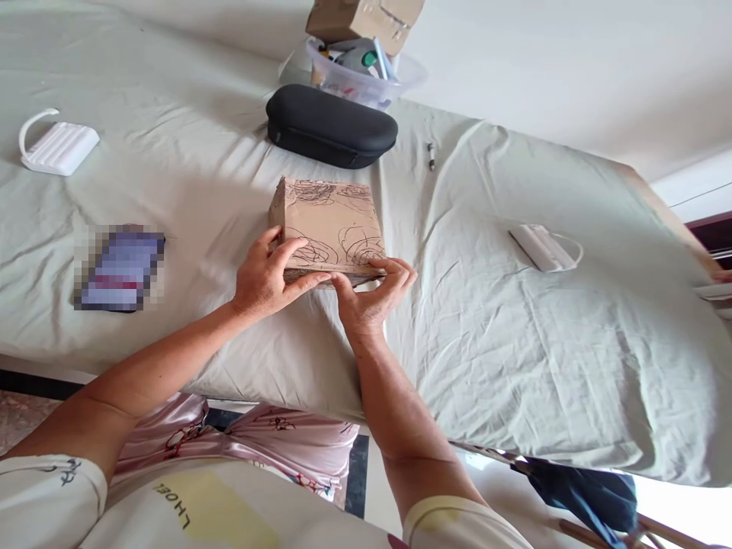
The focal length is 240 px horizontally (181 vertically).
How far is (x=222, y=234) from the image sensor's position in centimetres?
35.4

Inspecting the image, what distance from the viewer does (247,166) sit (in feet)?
1.501

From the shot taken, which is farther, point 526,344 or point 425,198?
point 425,198

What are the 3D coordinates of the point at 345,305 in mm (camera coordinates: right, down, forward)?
(-25, 54, 328)

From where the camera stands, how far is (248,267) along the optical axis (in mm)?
266

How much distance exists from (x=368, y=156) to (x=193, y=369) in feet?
2.077

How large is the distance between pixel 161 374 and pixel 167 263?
0.699 feet

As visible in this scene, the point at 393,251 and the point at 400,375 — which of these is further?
the point at 393,251

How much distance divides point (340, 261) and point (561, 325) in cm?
52.9

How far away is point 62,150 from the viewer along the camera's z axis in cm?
23.8

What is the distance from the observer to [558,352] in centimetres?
61.4

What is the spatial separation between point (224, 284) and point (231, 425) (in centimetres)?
33.9

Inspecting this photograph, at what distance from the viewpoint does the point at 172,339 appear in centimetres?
22.0

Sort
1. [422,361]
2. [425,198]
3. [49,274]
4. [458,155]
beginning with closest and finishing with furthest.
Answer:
[49,274], [422,361], [425,198], [458,155]

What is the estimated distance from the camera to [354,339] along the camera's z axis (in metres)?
0.338

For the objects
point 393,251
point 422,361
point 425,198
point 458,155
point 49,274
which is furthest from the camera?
point 458,155

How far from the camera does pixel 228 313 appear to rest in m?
0.256

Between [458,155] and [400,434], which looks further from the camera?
[458,155]

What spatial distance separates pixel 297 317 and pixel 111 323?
0.263 m

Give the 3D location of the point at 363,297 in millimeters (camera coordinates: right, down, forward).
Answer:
(-4, 38, 323)

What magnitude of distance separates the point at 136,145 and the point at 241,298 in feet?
1.597

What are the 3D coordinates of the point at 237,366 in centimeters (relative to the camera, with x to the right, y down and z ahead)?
(-16.3, 16.7, 28.7)

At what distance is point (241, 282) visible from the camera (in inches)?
10.70
